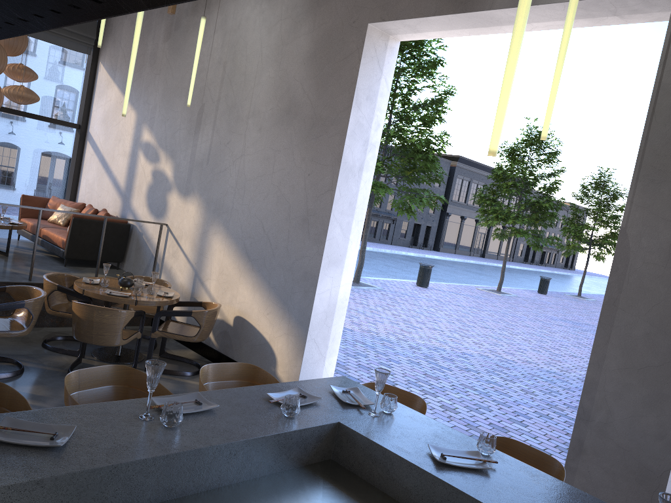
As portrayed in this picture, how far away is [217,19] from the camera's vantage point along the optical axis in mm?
7315

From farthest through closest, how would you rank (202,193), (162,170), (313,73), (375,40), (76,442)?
1. (162,170)
2. (202,193)
3. (313,73)
4. (375,40)
5. (76,442)

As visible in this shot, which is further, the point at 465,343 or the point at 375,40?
the point at 465,343

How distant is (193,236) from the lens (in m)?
7.31

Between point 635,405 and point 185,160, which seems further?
point 185,160

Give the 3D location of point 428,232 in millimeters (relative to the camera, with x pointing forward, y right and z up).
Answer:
(46750, 7512, 1555)

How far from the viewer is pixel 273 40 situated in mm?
6494

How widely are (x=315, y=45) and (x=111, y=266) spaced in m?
4.70

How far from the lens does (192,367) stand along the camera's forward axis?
6.48 metres

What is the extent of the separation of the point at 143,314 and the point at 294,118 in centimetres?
254

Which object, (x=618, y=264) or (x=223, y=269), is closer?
(x=618, y=264)

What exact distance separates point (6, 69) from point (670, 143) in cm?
814

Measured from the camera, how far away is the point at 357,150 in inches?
226

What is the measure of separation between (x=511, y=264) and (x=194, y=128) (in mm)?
45873

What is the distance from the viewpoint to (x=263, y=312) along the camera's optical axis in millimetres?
6250

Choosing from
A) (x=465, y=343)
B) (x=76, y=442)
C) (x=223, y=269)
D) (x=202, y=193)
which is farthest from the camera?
(x=465, y=343)

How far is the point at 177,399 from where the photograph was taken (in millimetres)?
2537

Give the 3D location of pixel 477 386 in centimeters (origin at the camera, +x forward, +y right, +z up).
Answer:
(821, 200, -191)

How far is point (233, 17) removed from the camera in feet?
23.2

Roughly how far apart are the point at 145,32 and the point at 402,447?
8005 millimetres

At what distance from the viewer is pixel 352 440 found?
103 inches

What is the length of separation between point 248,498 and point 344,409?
2.49 feet

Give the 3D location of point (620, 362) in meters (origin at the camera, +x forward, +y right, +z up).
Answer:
(3.73, 1.83, -0.71)
